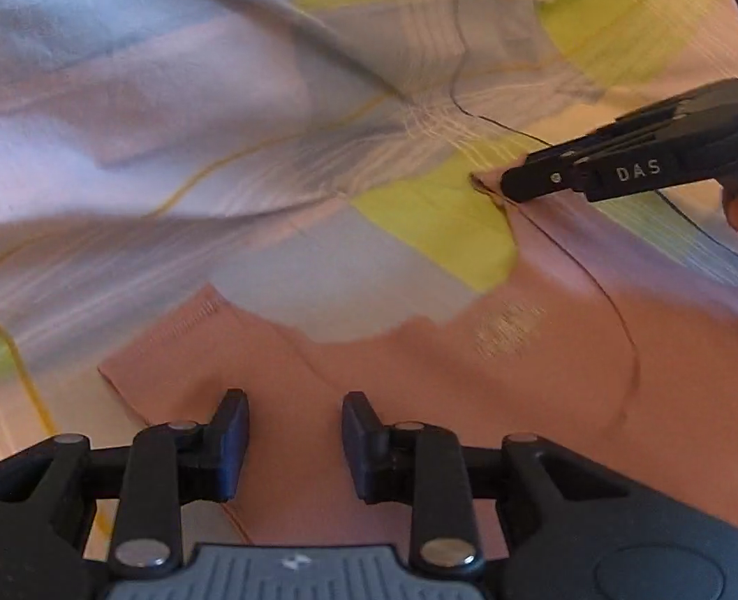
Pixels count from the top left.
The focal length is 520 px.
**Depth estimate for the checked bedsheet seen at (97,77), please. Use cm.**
About 13.4 centimeters.

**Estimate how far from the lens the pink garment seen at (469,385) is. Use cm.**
About 17.9 centimeters.

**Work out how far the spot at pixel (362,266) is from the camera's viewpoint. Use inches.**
About 8.8 inches.

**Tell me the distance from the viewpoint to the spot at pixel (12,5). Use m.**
About 0.100 meters.

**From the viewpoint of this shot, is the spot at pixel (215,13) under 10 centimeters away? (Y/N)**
N.

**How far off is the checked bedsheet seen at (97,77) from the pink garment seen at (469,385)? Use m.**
About 0.160 meters.

